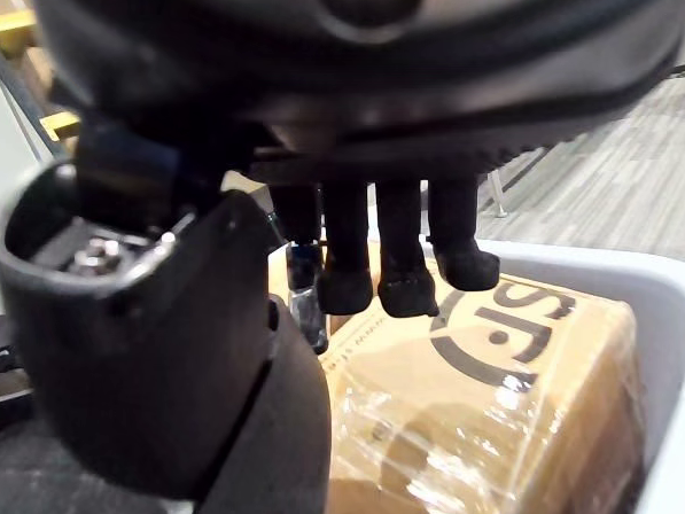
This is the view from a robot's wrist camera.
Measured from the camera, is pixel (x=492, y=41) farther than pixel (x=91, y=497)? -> No
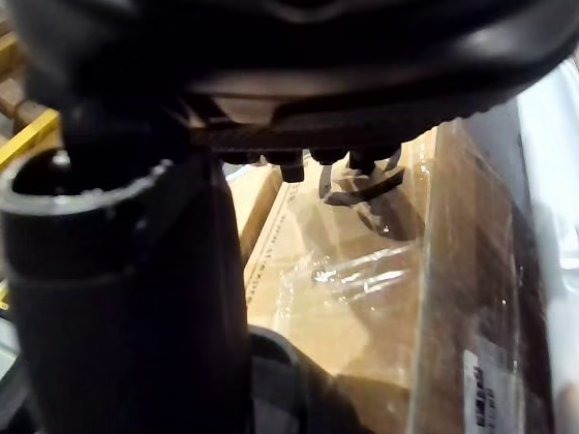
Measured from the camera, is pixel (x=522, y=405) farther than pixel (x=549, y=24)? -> Yes
